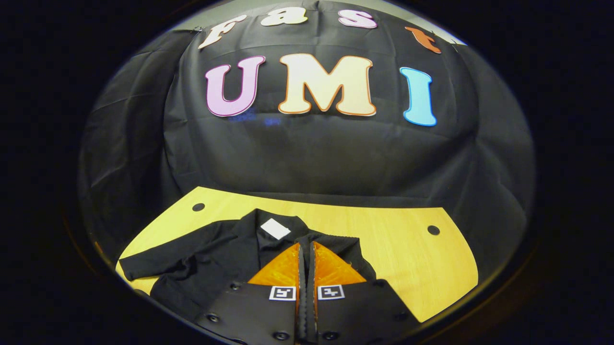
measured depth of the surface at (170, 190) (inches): 27.2
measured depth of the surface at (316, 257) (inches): 4.5
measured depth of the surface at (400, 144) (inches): 19.7
